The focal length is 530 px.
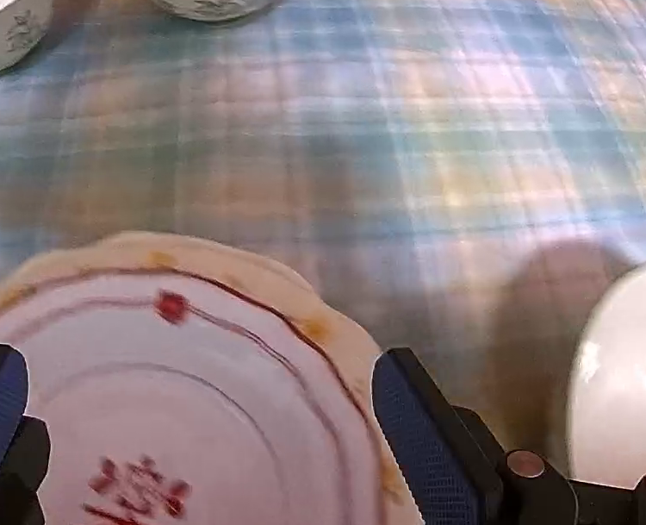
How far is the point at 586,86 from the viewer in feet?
1.079

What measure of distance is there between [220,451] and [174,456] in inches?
0.69

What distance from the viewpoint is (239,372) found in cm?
18.5

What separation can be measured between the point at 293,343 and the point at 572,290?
6.36 inches

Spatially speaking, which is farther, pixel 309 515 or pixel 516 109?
pixel 516 109

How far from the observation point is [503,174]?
28.7cm

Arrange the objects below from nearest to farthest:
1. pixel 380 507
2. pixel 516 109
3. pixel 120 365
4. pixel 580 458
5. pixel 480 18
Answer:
pixel 380 507, pixel 120 365, pixel 580 458, pixel 516 109, pixel 480 18

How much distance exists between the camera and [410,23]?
33.9 centimetres

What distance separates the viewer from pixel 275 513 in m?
0.174

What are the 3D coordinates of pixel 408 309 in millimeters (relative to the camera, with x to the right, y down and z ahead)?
(40, 22, 246)

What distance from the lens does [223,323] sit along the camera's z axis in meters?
0.186

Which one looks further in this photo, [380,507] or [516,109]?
[516,109]

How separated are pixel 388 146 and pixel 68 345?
0.636ft

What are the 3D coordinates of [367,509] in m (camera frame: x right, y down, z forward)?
(0.018, 0.080, 0.161)

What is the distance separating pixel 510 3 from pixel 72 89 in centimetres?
33.0

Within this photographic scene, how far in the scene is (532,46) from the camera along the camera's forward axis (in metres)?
0.342

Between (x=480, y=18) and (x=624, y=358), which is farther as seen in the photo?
(x=480, y=18)

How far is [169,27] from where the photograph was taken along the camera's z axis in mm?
320

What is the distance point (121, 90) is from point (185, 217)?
0.103m

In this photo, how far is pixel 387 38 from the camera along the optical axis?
1.079 ft

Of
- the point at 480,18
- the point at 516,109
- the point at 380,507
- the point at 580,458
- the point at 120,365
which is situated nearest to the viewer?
the point at 380,507

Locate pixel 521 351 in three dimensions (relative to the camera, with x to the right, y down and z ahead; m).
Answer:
(0.097, 0.043, 0.241)

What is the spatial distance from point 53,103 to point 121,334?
181mm
